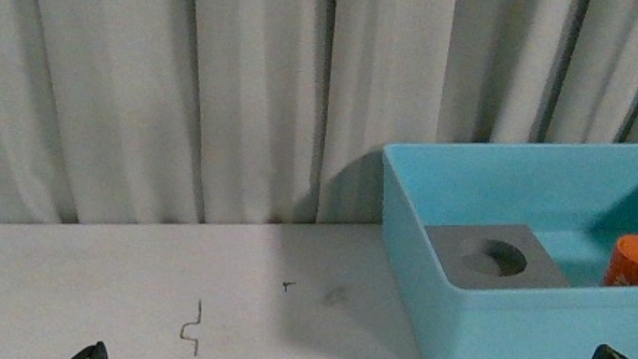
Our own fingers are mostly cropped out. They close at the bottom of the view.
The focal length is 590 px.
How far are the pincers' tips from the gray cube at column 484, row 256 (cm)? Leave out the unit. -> 38.6
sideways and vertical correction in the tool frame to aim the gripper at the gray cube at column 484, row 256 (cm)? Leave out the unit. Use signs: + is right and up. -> [14.9, -17.9]
